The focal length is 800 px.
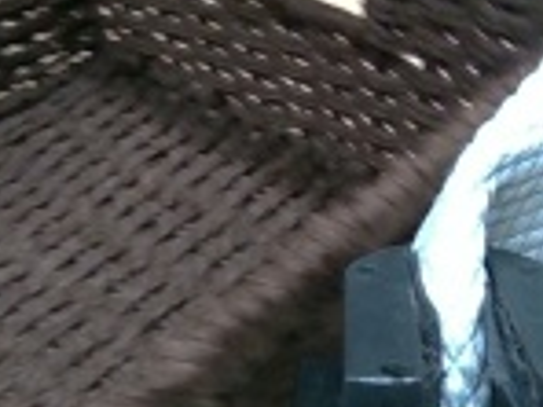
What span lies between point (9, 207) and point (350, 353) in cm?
25.1

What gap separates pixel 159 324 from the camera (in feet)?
0.832

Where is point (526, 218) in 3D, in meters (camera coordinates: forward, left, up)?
(0.111, -0.037, -0.002)

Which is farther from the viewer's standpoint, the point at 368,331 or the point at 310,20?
the point at 310,20

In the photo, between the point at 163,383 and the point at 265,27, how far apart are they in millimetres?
199

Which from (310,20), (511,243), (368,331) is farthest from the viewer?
(310,20)

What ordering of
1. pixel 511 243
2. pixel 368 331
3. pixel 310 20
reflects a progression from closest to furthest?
pixel 368 331
pixel 511 243
pixel 310 20

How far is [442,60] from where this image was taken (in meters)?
0.241

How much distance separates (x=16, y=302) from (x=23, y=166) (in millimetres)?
72

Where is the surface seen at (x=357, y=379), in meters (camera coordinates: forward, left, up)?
(0.074, -0.008, -0.017)

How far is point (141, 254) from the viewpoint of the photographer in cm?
27.7

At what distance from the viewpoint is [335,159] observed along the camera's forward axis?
0.965ft

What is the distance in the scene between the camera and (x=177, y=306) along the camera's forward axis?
0.846 feet

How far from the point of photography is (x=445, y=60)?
0.784 ft

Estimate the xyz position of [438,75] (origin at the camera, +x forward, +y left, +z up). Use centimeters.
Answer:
(24.4, -5.2, 3.9)

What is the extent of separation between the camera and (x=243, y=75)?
31.3 cm

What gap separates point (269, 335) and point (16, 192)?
0.227m

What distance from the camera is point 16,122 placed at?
0.346m

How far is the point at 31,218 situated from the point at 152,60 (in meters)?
0.091

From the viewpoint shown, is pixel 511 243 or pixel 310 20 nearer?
pixel 511 243

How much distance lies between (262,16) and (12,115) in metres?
0.123

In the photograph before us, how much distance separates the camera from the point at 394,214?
11.6 cm
